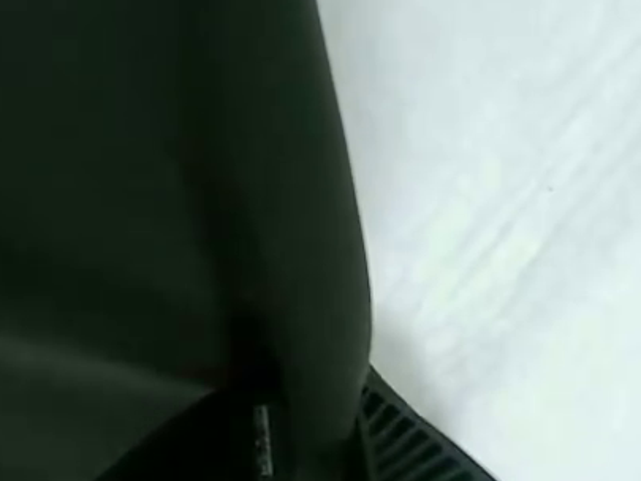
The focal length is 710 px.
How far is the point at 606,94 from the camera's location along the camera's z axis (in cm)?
13.1

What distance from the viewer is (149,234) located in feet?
0.435

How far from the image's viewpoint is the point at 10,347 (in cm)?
14.0

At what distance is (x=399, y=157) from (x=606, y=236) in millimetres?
45

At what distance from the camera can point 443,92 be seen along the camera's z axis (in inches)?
5.17

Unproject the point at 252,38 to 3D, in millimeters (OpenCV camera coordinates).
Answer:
(-11, -33, 121)

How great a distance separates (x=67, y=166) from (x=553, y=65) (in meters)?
0.088

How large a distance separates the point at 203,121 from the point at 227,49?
13 millimetres

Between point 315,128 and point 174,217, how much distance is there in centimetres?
3.0

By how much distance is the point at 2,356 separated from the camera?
0.463 ft

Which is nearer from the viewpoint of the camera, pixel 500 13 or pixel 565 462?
pixel 500 13

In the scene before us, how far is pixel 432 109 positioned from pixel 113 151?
0.057 m

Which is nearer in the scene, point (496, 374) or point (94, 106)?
point (94, 106)

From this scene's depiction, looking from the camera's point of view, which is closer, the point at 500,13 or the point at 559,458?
the point at 500,13

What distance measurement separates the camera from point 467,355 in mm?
148

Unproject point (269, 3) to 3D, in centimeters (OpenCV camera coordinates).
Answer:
(-0.8, -3.8, 12.0)

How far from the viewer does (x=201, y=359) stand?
0.141 meters

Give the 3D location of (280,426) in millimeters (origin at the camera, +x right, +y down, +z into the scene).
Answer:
(-7, 33, 125)

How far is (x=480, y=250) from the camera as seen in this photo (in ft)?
0.462

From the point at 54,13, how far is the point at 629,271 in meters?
0.115

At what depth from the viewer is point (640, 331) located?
0.480ft
